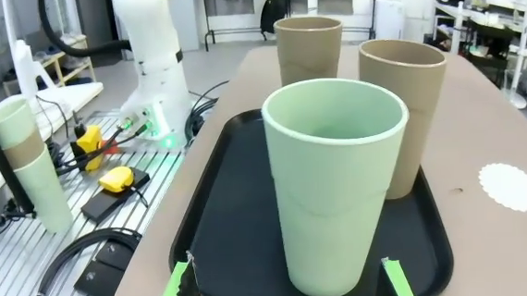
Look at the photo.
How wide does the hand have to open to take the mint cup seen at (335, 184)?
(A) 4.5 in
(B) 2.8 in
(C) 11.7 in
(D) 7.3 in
B

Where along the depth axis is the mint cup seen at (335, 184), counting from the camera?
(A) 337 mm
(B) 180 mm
B

